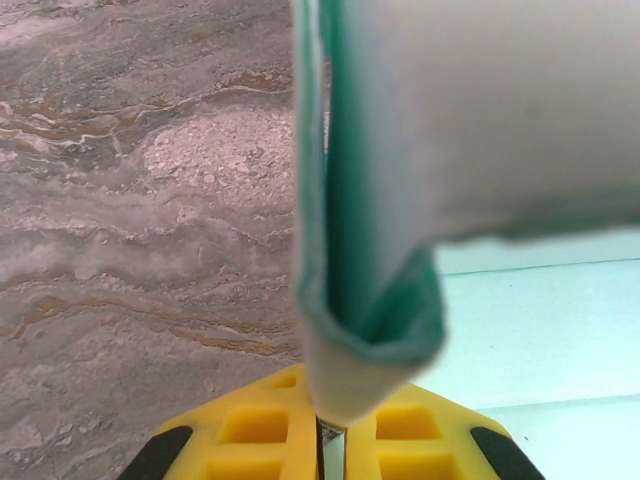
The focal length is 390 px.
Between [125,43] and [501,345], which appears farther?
[125,43]

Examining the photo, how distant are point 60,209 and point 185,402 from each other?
0.260 feet

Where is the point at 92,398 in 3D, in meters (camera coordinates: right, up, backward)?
(-0.062, -0.042, -0.103)

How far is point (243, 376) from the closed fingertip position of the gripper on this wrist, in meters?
0.030

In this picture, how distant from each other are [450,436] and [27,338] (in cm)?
11.4

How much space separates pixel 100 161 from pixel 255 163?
5.7 cm

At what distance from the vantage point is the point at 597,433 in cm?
10.9

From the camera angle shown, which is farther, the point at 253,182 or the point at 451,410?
the point at 253,182

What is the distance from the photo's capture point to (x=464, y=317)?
12.7cm

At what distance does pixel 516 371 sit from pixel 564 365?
0.051 ft

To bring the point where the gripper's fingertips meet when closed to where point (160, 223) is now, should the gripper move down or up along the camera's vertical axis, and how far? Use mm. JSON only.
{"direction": "up", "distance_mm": 41}

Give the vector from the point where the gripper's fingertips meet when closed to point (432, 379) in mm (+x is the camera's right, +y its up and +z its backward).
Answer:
(31, -6, -24)

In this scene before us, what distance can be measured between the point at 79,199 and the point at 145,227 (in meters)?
0.026

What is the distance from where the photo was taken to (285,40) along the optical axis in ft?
0.634

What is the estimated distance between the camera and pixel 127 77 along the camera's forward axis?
16.8 cm

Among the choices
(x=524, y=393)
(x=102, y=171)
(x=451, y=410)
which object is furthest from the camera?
(x=102, y=171)

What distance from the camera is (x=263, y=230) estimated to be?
0.135 meters

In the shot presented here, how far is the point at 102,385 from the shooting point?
0.105 metres

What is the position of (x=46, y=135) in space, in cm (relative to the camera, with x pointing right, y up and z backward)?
(-10.5, 4.0, -14.7)

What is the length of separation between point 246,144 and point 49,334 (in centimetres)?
9.2

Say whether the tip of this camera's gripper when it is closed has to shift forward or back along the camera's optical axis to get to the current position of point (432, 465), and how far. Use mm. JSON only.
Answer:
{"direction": "back", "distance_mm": 36}

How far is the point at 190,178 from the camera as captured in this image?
0.144 metres

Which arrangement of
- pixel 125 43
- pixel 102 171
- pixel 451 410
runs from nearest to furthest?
1. pixel 451 410
2. pixel 102 171
3. pixel 125 43

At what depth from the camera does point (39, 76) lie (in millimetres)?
163

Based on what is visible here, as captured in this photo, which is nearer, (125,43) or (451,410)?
(451,410)

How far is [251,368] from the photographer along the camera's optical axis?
0.111 meters

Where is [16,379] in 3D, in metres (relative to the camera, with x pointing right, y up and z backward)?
(-0.082, -0.037, -0.103)
